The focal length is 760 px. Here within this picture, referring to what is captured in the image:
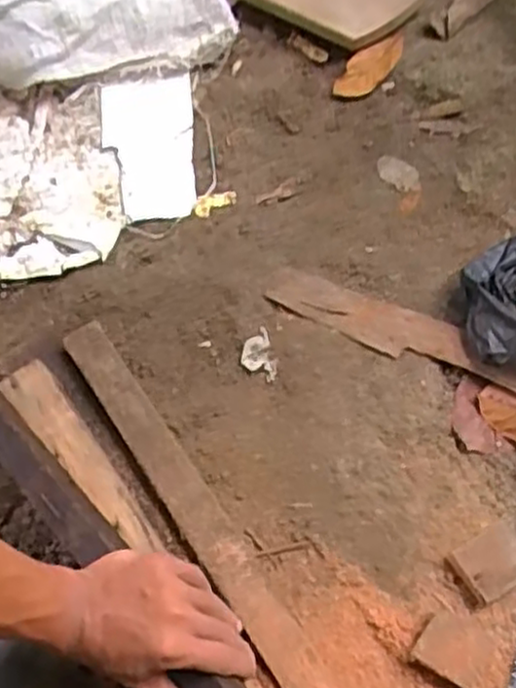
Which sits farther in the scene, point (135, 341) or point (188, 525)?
point (135, 341)

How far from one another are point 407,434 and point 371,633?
185 millimetres

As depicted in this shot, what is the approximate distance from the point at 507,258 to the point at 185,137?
1.230ft

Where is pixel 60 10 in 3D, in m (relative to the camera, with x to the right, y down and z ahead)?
(-0.216, -0.365, 0.878)

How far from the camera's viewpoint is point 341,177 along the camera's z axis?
84.1cm

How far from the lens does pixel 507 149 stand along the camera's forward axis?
832mm

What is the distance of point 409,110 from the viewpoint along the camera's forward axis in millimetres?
876

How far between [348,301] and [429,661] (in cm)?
35.2

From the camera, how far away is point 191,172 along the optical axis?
0.855 metres

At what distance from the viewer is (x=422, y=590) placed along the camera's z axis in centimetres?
63.9

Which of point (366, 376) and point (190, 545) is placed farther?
point (366, 376)

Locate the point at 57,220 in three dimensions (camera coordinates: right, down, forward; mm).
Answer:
(-212, -129, 826)

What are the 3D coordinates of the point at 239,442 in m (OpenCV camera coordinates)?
(-0.018, 0.095, 0.728)

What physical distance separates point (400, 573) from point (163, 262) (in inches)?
15.42

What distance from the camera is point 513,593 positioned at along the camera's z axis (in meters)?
0.635

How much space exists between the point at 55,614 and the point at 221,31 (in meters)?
0.694

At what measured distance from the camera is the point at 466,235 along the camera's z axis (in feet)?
2.622

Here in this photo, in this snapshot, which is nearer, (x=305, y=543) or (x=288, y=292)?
(x=305, y=543)

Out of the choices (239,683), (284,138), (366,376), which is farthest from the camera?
(284,138)

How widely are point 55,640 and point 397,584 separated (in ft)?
0.988

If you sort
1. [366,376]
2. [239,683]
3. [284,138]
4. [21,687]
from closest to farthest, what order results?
1. [239,683]
2. [21,687]
3. [366,376]
4. [284,138]

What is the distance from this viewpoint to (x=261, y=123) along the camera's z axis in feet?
2.872

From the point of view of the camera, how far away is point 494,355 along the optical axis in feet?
2.298
